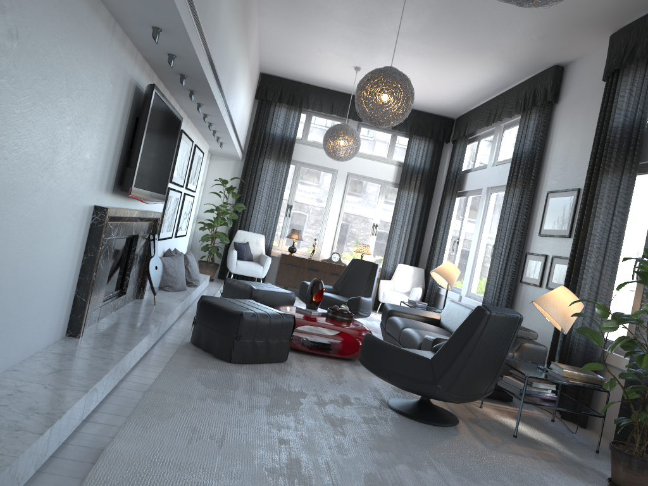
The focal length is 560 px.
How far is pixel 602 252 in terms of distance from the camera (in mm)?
4396

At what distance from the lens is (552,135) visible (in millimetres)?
5926

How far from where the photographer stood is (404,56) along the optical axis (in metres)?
6.71

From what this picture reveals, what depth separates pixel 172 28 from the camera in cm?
284

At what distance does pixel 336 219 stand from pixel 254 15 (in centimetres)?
386

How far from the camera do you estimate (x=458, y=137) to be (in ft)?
28.2

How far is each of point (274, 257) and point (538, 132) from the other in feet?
14.7

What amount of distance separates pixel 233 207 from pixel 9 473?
21.1 feet

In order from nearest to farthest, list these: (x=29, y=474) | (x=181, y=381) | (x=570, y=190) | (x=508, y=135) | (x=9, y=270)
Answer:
1. (x=29, y=474)
2. (x=9, y=270)
3. (x=181, y=381)
4. (x=570, y=190)
5. (x=508, y=135)

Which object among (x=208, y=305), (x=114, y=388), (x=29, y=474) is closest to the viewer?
(x=29, y=474)

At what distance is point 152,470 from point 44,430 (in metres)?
0.43

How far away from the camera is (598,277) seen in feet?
14.4

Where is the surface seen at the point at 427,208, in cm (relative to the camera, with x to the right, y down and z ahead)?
(167, -19, 907)

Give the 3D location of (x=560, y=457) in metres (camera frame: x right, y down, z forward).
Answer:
(1.43, 1.44, 3.39)

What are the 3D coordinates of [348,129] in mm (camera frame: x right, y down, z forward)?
(320, -1195, 7354)

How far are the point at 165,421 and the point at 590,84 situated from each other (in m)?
4.84

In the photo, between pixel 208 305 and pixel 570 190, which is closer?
pixel 208 305

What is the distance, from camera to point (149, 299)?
192 inches

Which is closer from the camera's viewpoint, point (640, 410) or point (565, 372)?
point (640, 410)

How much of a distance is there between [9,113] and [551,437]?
3706 millimetres

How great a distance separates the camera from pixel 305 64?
7.91m

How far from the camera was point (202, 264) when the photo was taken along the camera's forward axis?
818 centimetres
